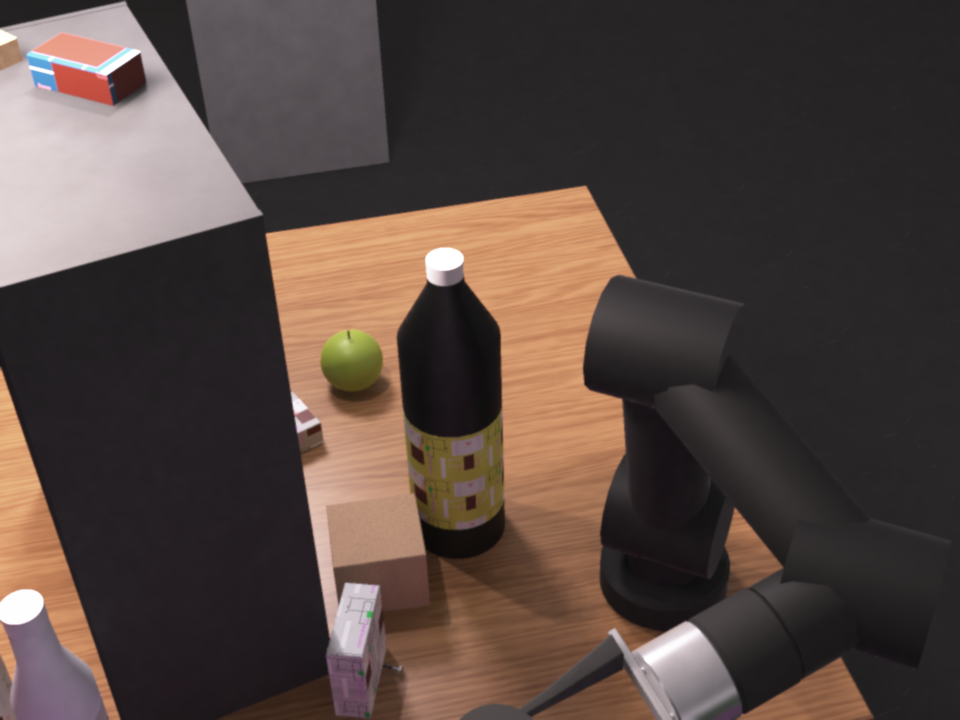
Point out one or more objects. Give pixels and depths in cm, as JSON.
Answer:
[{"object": "box", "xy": [87, 69], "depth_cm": 94.3}]

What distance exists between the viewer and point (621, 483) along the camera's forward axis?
1123 mm

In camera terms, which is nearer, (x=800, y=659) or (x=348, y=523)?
(x=800, y=659)

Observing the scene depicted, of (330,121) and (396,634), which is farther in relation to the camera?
(330,121)

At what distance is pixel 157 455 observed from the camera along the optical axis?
3.004 feet

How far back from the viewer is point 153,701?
3.479ft

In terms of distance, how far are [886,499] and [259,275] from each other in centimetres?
166.5

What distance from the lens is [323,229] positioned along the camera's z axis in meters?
1.66

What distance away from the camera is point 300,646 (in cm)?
110.1

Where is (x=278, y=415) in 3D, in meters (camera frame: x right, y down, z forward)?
(-0.143, 0.039, 0.943)

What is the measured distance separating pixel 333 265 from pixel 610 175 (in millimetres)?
1594

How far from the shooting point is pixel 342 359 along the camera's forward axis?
138.1cm

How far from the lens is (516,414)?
1.39 meters

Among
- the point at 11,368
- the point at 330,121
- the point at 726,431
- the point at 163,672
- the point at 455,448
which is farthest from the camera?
the point at 330,121

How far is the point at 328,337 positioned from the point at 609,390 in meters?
0.60

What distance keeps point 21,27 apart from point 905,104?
268.3cm

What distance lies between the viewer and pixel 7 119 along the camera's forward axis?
0.94 metres

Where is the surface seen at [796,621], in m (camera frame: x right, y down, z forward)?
(0.202, 0.167, 0.846)
